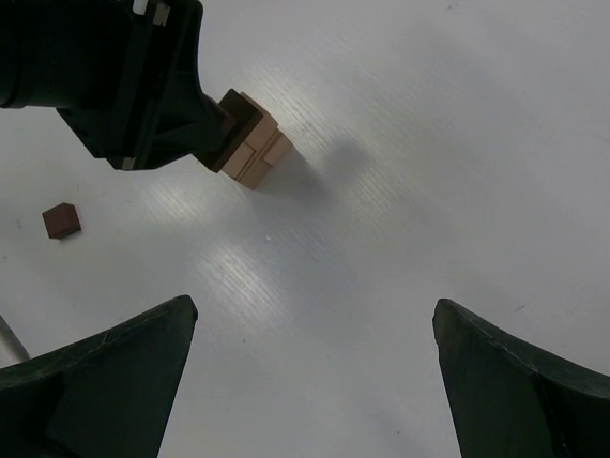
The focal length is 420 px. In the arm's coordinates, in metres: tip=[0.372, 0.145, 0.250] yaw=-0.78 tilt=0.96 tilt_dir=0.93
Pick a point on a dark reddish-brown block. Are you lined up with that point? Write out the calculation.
Dark reddish-brown block: pixel (60, 219)
Going straight down, the gripper lands at: (374, 294)
Error right in the image ≈ -0.328 m
Error up in the image ≈ 0.075 m
Image right, in the arm's axes = (cos(yaw), sin(yaw)) = (cos(-0.78), sin(-0.78)) = (0.711, -0.703)
Image up, in the arm's axes = (-sin(yaw), cos(yaw)) = (0.703, 0.711)
Move = error right × image right + error up × image up = -0.328 × (0.711, -0.703) + 0.075 × (0.703, 0.711) = (-0.180, 0.284) m
Target = tip + move = (0.372, 0.145) + (-0.180, 0.284) = (0.192, 0.429) m
Distance to move = √((-0.180)² + 0.284²) = 0.336 m
Lined up (within 0.02 m)? 0.336 ≥ 0.02, so no
